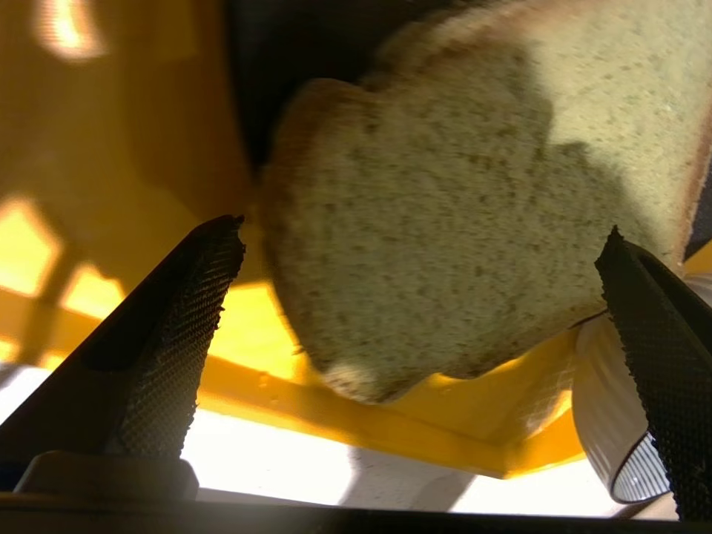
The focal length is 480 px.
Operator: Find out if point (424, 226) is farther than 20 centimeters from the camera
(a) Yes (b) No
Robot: (b)
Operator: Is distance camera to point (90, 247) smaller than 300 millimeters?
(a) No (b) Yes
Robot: (b)
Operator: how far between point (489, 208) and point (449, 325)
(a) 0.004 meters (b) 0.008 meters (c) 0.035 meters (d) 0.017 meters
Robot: (c)
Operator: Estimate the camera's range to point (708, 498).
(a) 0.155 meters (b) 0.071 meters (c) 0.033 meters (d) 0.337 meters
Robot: (b)
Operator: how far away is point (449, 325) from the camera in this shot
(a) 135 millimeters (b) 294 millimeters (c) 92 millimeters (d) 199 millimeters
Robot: (a)
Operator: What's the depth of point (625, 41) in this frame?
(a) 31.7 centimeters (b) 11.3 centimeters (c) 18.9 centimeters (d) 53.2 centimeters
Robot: (b)
